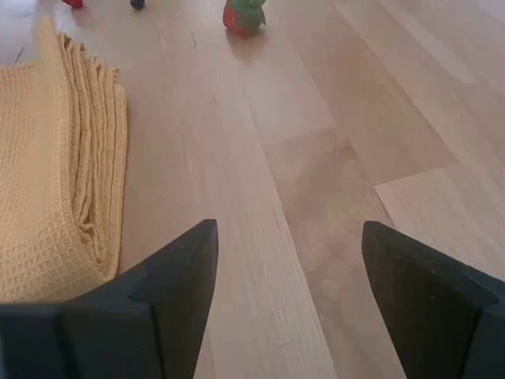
**Question:** The folded tan cloth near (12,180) within 30 cm of the fingers' ends? Answer yes or no.
**Answer:** yes

**Question:** Relative to my fingertips, how far to the side is the strawberry (cm)?
**Answer:** left: 2.4 cm

**Question:** Which vertical adjustment, up or down in the camera picture, aims the jaws straight at the strawberry?
**Answer:** up

